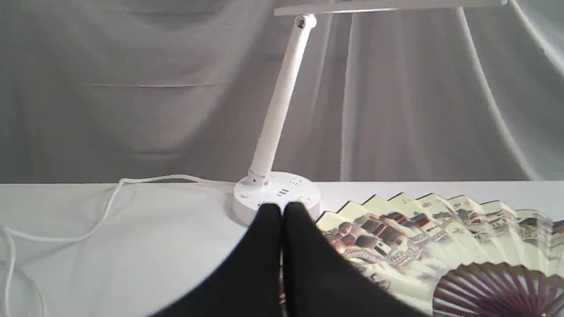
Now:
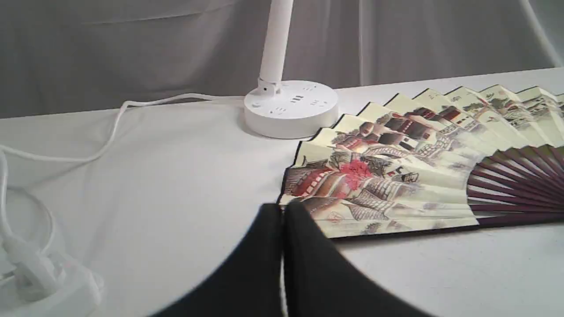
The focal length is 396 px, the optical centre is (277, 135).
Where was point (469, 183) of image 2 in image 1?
[435, 295]
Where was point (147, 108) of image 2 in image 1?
[139, 186]
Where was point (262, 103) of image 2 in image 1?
[250, 194]
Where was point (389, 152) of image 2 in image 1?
[365, 256]
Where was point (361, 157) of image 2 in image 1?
hidden
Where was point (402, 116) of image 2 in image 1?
[377, 219]
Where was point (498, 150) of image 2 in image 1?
[461, 264]
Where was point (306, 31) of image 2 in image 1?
[293, 112]
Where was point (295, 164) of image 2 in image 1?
hidden
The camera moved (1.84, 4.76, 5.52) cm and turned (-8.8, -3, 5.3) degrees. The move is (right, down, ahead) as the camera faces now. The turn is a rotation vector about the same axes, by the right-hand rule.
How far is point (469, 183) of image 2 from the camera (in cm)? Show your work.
In image 1: (435, 295)
Lens distortion: small
Without the rotation = (435, 295) rotated by (8.8, 3, -5.3) degrees = (463, 215)
Parallax in y = 215 - 183 = 32 px
Pixels from centre = 215 - 135 = 80 px
Depth = (focal length * move down - pixels from centre * move ahead) / parallax = (396 * 4.76 - 80 * 5.52) / 32 = (1884.96 - 441.6) / 32 = 1443.36 / 32 = 45.1 cm
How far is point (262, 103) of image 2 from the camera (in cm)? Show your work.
In image 1: (250, 194)
Lens distortion: small
Without the rotation = (250, 194) rotated by (8.8, 3, -5.3) degrees = (274, 134)
Parallax in y = 134 - 103 = 31 px
Pixels from centre = 134 - 135 = -1 px
Depth = (focal length * move down - pixels from centre * move ahead) / parallax = (396 * 4.76 - (-1) * 5.52) / 31 = (1884.96 - (-5.52)) / 31 = 1890.48 / 31 = 61.0 cm
